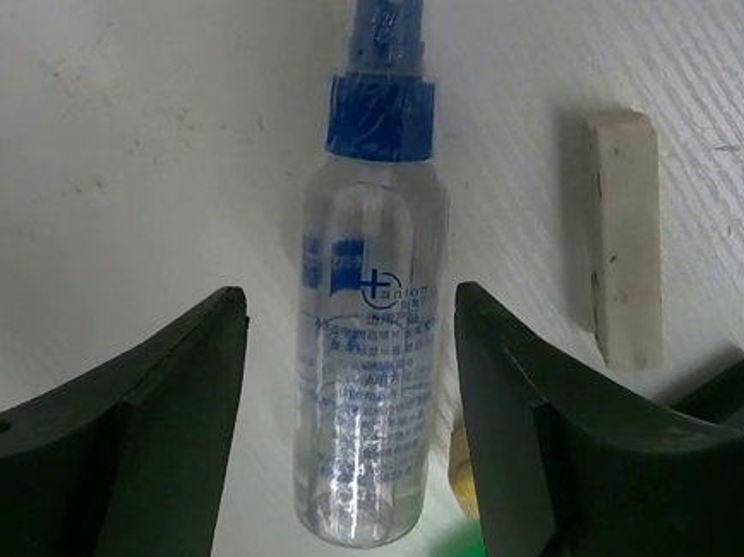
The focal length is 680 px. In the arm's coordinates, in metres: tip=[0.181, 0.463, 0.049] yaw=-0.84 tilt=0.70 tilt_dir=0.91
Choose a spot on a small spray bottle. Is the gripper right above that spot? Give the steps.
Small spray bottle: at (374, 360)
Spot straight below the gripper: (349, 297)
Offset right in the image ≈ 0.006 m
Offset up in the image ≈ -0.012 m
Image right, in the arm's axes = (cos(yaw), sin(yaw)) = (cos(-0.84), sin(-0.84)) = (0.667, -0.745)
Image up, in the arm's axes = (-sin(yaw), cos(yaw)) = (0.745, 0.667)
Move = offset right * image right + offset up * image up = 0.006 * (0.667, -0.745) + (-0.012) * (0.745, 0.667) = (-0.005, -0.012) m
New position = tip + move = (0.181, 0.463) + (-0.005, -0.012) = (0.176, 0.451) m
Length of the move = sqrt((-0.005)^2 + (-0.012)^2) = 0.013 m
Lined up (within 0.02 m)? 0.013 < 0.02, so yes
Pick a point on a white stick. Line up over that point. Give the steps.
White stick: at (624, 237)
Spot straight below the gripper: (349, 297)
Offset right in the image ≈ 0.057 m
Offset up in the image ≈ 0.014 m
Image right, in the arm's axes = (cos(yaw), sin(yaw)) = (cos(-0.84), sin(-0.84)) = (0.667, -0.745)
Image up, in the arm's axes = (-sin(yaw), cos(yaw)) = (0.745, 0.667)
Move = offset right * image right + offset up * image up = 0.057 * (0.667, -0.745) + 0.014 * (0.745, 0.667) = (0.048, -0.033) m
New position = tip + move = (0.181, 0.463) + (0.048, -0.033) = (0.229, 0.430) m
Length of the move = sqrt(0.048^2 + (-0.033)^2) = 0.058 m
Lined up before moving (within 0.02 m)? 0.058 >= 0.02, so no
